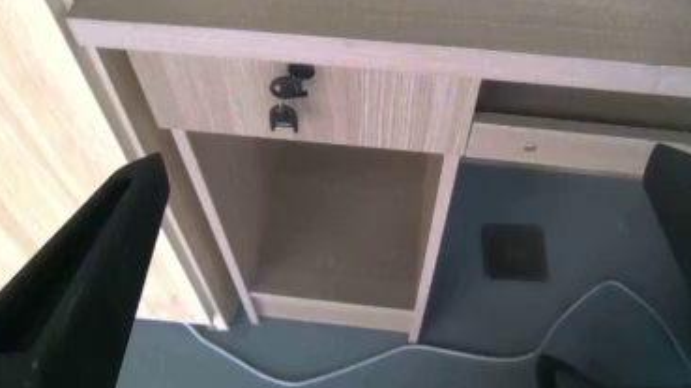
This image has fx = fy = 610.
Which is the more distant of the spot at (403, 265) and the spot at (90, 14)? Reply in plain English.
Of the two, the spot at (403, 265) and the spot at (90, 14), the farther is the spot at (403, 265).
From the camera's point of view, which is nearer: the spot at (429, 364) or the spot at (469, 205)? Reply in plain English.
The nearer to the camera, of the spot at (429, 364) and the spot at (469, 205), is the spot at (429, 364).
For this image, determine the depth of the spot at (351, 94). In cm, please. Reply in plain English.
The distance between the lens and the spot at (351, 94) is 52.7 cm.
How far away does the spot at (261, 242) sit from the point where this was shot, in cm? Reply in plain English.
By my estimate, the spot at (261, 242) is 101.7 cm from the camera.
